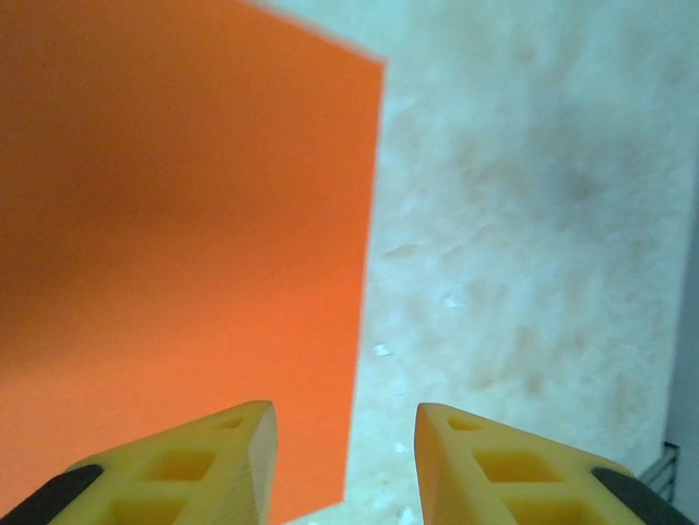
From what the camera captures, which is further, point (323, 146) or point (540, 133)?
point (540, 133)

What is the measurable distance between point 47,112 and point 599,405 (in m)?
0.435

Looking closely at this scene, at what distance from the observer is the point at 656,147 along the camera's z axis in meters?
0.400

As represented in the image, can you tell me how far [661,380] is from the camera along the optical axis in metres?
0.486

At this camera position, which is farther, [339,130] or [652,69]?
[652,69]

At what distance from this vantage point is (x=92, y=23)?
0.117 metres

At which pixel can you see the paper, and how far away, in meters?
(187,242), 0.139 meters

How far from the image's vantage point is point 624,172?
0.357 metres

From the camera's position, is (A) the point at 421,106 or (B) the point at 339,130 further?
(A) the point at 421,106

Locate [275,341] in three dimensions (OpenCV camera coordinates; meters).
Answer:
(-0.025, 0.029, 0.164)

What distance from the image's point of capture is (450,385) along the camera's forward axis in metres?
0.236

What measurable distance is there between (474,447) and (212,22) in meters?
0.142

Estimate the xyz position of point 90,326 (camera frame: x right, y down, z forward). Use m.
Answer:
(-0.074, 0.018, 0.124)

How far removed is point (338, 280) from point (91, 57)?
4.40 inches

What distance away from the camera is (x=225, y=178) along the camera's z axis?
0.145 m

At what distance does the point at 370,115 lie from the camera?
18.1cm

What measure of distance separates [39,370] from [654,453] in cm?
62.2

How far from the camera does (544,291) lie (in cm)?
29.1
